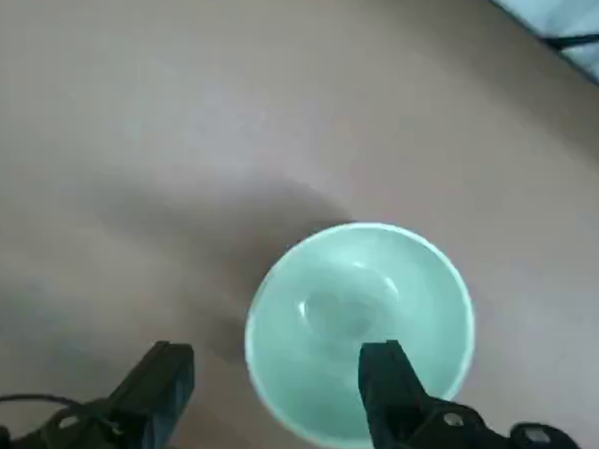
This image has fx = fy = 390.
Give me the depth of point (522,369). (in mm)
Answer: 273 mm
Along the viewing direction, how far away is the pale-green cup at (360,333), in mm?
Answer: 251 mm
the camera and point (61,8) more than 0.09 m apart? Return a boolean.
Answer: true
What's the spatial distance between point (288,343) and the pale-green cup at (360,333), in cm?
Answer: 4.9 cm
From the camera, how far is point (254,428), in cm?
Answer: 25.7 cm
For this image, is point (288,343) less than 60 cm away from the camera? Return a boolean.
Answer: true
